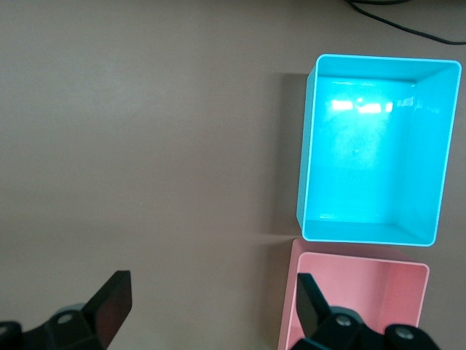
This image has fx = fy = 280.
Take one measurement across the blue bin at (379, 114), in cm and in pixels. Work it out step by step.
Real size ≈ 31.9 cm
Edge pixels: (370, 243), (385, 57)
Size in the image = sqrt((385 - 370)^2 + (243 - 57)^2) = 187 px
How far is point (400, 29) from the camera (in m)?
0.549
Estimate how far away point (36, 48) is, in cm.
56.3
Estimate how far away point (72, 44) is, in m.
0.561
